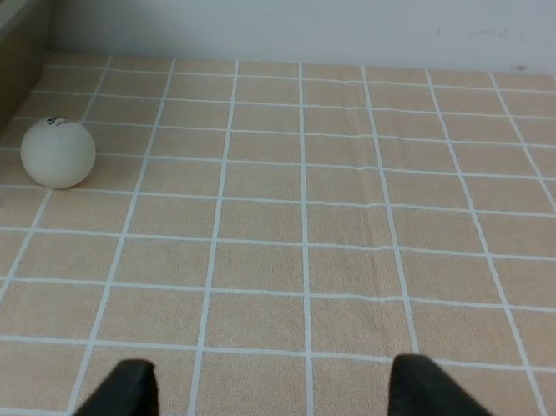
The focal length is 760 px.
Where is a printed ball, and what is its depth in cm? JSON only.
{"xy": [56, 141], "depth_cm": 40.7}
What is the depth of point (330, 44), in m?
0.578
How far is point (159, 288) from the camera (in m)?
0.366
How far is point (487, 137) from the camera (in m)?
0.502
